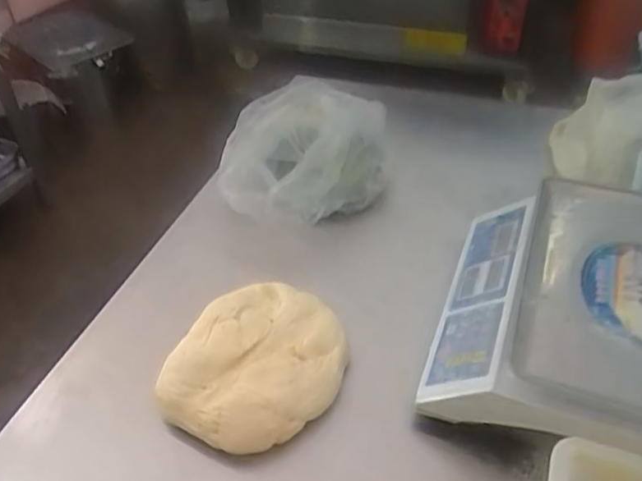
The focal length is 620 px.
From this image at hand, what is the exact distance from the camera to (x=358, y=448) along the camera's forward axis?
685 millimetres

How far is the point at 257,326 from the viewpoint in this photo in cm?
72.8

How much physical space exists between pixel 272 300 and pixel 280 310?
0.028 m

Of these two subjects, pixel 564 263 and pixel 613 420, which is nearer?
pixel 613 420

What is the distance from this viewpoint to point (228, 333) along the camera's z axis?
0.719m

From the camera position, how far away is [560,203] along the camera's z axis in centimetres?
78.3

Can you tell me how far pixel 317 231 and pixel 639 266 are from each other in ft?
1.423

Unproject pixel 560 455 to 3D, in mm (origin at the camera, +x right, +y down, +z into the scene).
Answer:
(205, 186, 543)

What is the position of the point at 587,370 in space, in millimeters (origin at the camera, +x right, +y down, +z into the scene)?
(254, 124, 604)

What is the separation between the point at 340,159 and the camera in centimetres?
95.7

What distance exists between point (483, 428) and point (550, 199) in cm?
30.6

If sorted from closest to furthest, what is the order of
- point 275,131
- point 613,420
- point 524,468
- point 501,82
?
point 613,420, point 524,468, point 275,131, point 501,82

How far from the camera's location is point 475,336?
0.686m

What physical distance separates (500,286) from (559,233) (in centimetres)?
9.1

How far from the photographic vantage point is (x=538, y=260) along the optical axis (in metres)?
0.706

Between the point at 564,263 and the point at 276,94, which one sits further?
the point at 276,94

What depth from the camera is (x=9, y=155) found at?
225.4cm

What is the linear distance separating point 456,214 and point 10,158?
1947 mm

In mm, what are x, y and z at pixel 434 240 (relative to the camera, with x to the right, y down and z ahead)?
(160, 1, 885)

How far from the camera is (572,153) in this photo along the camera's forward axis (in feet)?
3.051

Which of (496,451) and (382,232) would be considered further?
(382,232)

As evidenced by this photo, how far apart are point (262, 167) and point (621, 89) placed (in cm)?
56.1

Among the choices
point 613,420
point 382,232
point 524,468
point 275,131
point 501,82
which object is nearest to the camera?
point 613,420
